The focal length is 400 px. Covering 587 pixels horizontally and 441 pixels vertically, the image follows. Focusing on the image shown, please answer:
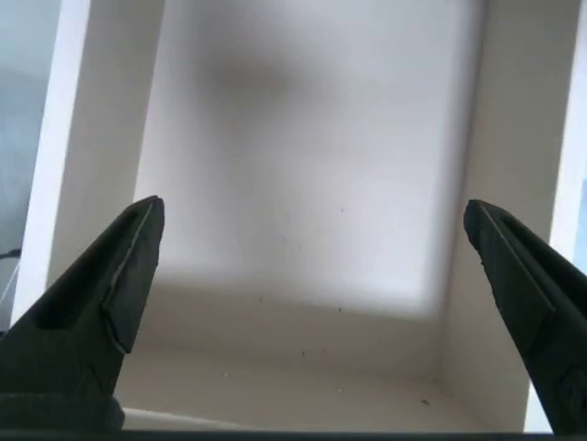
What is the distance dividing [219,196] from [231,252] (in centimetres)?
5.7

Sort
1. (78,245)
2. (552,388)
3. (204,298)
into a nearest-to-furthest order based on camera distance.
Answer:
(552,388), (78,245), (204,298)

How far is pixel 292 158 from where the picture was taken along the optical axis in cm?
39.3

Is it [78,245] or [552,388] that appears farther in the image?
[78,245]

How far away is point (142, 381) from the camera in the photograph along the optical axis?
0.993ft

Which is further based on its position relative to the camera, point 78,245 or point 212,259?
point 212,259

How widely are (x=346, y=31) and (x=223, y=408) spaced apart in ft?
1.128

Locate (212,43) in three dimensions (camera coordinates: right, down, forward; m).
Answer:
(-0.079, -0.171, 0.384)

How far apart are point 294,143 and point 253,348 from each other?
0.205 m

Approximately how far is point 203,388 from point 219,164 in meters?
0.204

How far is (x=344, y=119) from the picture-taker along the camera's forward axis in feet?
1.280

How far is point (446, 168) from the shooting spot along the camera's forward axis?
39.2 cm

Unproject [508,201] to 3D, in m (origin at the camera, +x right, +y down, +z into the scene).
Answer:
(0.166, -0.015, 0.310)

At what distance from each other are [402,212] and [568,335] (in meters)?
0.318

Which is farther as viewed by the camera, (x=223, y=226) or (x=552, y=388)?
(x=223, y=226)

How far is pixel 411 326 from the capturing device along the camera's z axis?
15.66 inches

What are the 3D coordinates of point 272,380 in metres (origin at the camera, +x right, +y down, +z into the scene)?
(-0.019, 0.141, 0.352)

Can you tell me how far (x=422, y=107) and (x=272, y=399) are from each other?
297 millimetres

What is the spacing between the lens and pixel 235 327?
39.3cm

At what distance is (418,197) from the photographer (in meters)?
0.395

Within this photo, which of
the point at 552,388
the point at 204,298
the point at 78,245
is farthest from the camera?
the point at 204,298

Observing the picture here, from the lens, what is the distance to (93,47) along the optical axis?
11.29 inches

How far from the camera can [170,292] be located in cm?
39.2
